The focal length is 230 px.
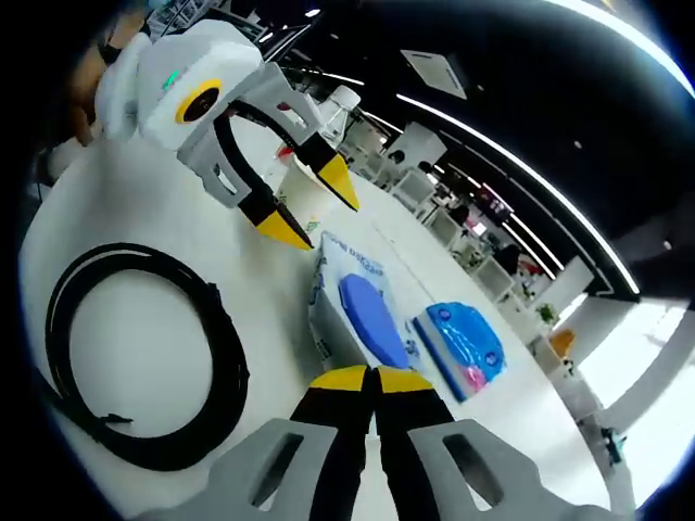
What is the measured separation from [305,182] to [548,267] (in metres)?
5.501

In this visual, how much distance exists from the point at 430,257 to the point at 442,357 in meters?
0.443

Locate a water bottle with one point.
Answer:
(326,114)

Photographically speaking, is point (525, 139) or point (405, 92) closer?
point (525, 139)

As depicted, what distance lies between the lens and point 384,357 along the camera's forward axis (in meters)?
0.149

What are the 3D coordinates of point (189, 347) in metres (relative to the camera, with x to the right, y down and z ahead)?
(-0.109, 0.050, 0.101)

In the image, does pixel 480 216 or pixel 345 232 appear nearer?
pixel 345 232

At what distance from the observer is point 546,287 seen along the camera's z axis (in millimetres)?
3903

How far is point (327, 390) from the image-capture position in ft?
0.277

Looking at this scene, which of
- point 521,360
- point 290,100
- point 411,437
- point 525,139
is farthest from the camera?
point 525,139

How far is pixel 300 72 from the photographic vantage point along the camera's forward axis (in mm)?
3666

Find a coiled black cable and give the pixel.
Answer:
(141,369)

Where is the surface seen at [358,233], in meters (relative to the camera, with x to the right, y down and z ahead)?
(-0.021, -0.057, 0.424)

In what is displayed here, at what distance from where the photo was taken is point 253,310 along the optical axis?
0.519 ft

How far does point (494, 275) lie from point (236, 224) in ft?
8.404

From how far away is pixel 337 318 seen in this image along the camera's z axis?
149 millimetres

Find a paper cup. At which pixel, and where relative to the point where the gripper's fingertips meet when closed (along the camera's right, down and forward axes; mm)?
(300, 195), offset (-79, -123, 83)

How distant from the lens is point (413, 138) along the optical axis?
4448 mm

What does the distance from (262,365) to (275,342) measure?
0.023 m

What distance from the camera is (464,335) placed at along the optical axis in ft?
0.874

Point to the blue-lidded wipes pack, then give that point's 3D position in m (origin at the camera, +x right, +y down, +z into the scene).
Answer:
(353, 309), at (-0.012, 0.031, 0.159)

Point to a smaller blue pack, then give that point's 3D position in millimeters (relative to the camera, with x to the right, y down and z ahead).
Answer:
(462, 342), at (113, 95, 259)
